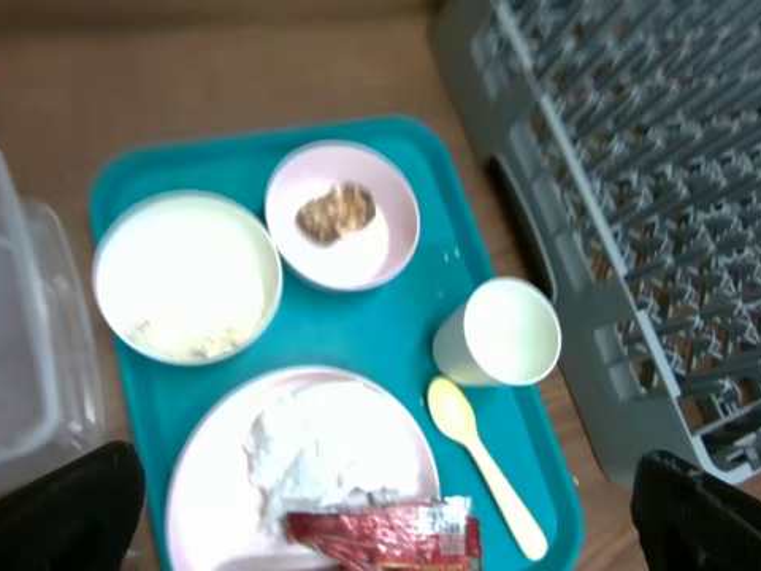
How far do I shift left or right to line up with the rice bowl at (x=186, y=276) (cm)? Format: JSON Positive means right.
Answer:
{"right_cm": -15.1}
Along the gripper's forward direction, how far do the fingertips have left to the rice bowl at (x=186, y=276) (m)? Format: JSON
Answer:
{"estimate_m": 0.275}
